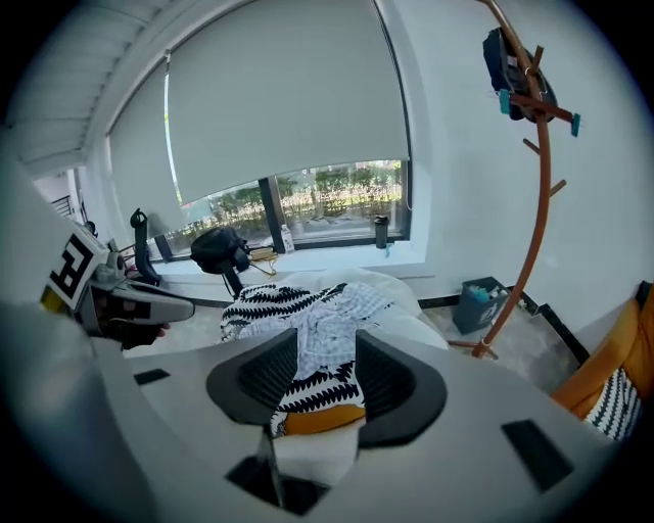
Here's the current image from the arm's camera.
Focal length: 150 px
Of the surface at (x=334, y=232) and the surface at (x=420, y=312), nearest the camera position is the surface at (x=420, y=312).
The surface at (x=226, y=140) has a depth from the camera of 753 mm.
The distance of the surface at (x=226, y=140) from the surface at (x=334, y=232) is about 985 mm.
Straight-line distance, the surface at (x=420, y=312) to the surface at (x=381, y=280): 205 mm.
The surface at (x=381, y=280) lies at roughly 647 mm from the camera.
